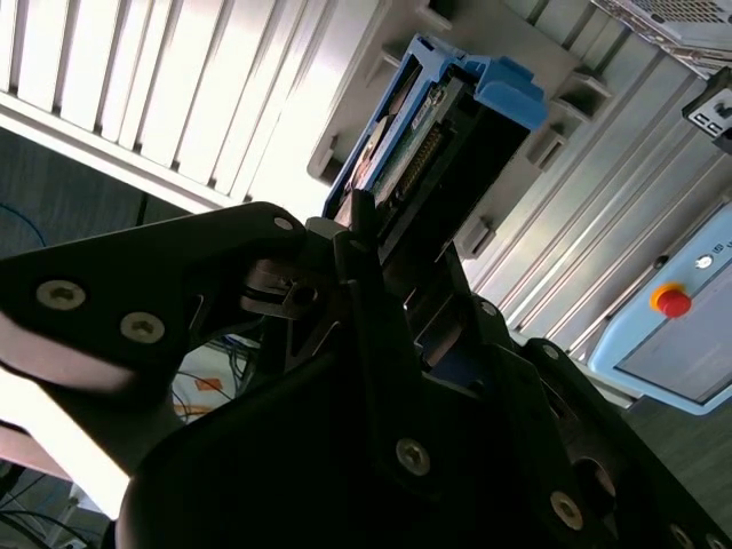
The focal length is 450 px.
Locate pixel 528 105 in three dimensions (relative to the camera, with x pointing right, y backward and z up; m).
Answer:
(0.043, -0.118, 0.044)

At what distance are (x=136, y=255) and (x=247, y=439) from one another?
41 mm

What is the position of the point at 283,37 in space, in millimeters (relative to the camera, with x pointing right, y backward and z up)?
(-73, -399, 209)

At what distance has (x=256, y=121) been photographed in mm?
438

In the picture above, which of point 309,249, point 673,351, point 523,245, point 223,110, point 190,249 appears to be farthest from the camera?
point 673,351

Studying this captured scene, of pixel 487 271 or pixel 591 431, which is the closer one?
pixel 591 431

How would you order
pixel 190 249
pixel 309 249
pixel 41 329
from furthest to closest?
pixel 309 249 > pixel 190 249 > pixel 41 329

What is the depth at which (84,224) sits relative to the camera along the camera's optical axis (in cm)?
140.6

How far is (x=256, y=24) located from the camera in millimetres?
394

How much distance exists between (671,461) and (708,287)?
2026mm

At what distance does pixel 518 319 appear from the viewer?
1.811ft

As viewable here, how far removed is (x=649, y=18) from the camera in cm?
33.4

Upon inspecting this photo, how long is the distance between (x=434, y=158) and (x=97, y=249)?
9.5cm

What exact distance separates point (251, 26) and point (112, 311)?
398mm

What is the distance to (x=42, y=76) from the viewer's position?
41.9 cm

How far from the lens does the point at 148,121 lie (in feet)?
1.447

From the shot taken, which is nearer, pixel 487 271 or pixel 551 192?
pixel 551 192

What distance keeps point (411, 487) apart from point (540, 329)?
53.9cm

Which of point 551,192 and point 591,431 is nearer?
point 591,431

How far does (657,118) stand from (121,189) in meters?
1.360

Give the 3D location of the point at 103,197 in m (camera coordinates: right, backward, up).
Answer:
(-0.790, -1.355, 0.225)

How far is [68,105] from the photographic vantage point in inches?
17.02

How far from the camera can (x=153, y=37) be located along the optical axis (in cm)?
40.0
